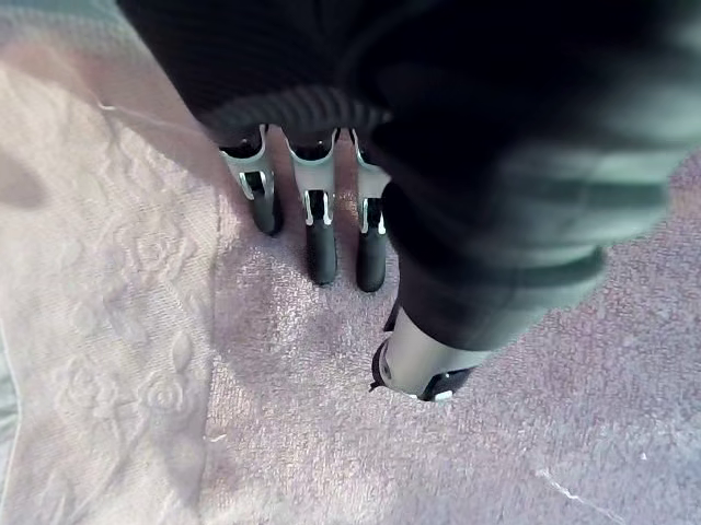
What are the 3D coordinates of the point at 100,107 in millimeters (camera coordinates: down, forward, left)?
(-76, 151, 120)

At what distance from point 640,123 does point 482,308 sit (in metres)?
0.04

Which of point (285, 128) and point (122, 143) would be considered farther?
point (122, 143)

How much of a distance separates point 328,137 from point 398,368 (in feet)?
0.24

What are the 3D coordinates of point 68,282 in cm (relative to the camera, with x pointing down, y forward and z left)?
(0.5, 16.3, 14.5)

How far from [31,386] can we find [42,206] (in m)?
0.09

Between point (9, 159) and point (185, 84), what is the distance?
0.14m

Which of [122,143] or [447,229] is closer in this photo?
[447,229]

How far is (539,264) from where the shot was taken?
0.183 feet

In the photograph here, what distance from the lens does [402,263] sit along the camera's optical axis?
69mm

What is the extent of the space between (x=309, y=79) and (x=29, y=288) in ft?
0.61

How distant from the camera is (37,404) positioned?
0.548 ft

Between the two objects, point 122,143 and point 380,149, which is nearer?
point 380,149

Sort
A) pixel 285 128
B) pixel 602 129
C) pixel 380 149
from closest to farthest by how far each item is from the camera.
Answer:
pixel 602 129 < pixel 380 149 < pixel 285 128

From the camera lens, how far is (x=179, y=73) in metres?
0.07

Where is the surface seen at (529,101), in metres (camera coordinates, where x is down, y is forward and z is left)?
(-0.022, 0.043, -0.022)

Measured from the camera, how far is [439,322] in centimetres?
7.2

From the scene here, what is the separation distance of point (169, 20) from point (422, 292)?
0.07 metres

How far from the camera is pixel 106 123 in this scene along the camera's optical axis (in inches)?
5.93

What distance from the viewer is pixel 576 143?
0.144 ft

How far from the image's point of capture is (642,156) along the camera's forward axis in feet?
0.15

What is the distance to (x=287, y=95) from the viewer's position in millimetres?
70

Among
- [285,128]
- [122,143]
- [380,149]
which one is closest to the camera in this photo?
[380,149]
